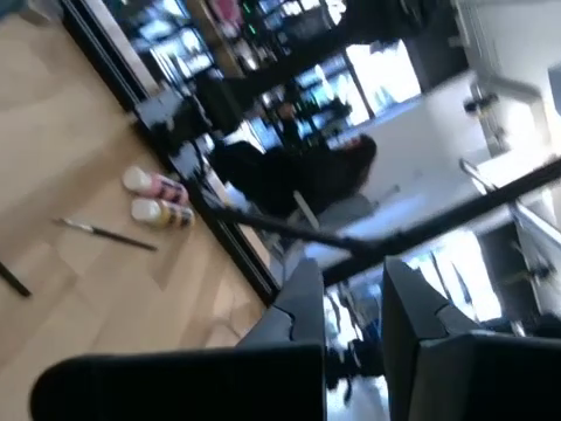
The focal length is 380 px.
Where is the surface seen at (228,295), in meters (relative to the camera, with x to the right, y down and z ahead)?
(-0.082, 0.137, 0.619)

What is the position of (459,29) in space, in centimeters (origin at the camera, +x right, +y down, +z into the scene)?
(208.9, -210.3, 424.0)

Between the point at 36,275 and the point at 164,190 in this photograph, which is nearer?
the point at 36,275

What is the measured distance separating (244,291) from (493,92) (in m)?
4.52

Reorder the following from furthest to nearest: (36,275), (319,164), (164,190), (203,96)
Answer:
(319,164) → (203,96) → (164,190) → (36,275)

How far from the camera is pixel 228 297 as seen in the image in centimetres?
61.4

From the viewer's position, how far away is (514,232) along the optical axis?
14.622 ft

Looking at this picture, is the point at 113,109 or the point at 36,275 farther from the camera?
the point at 113,109

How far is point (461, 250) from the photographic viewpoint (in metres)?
4.54

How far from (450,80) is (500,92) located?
24.61 inches

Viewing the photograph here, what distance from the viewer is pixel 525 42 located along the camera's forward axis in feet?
10.87

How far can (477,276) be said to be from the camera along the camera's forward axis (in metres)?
4.58

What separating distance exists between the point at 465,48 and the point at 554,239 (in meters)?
2.53

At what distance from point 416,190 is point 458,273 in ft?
3.85

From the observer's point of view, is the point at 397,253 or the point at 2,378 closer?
the point at 2,378

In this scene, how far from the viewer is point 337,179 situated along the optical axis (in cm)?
227.2

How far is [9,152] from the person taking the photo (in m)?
0.35

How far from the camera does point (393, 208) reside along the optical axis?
472.9 cm

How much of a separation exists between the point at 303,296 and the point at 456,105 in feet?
16.47

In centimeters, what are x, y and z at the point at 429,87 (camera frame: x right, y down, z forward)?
(179.2, -148.1, 441.6)

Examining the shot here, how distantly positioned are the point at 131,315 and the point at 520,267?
205.93 inches

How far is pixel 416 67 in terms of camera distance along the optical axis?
4376 mm

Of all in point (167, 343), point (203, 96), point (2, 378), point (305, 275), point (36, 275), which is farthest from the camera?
point (203, 96)
